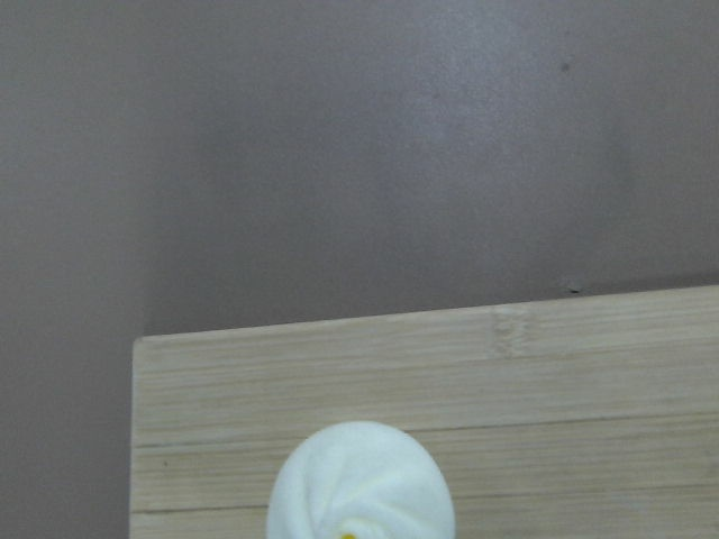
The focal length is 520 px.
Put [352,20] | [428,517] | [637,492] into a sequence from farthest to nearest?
[352,20], [637,492], [428,517]

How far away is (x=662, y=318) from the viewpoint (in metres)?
0.182

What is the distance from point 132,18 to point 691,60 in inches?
10.08

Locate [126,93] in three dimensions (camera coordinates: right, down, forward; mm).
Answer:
(-111, -83, 246)

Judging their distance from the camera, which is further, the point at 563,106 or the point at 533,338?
the point at 563,106

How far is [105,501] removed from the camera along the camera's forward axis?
21.3cm

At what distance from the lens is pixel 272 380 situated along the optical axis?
19.3cm

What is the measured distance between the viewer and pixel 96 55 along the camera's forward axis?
9.93 inches

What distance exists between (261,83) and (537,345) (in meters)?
0.165

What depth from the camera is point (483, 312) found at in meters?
0.189

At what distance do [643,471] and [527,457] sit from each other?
38mm

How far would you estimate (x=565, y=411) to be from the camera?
18.0cm

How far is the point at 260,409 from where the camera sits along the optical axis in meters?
0.192

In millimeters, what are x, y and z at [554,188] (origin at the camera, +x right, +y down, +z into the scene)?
(80, -33, 214)

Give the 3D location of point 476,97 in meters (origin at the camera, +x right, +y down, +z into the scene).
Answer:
(0.050, -0.074, 0.225)

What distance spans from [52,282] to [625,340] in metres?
0.238

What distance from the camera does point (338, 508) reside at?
0.146 metres

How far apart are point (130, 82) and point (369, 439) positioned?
0.200 m

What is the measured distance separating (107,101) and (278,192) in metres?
0.098

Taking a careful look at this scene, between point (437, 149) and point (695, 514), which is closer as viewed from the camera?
point (695, 514)

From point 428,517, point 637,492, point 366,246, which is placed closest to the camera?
point 428,517

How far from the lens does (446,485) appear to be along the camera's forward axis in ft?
0.589

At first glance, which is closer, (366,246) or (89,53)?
(366,246)
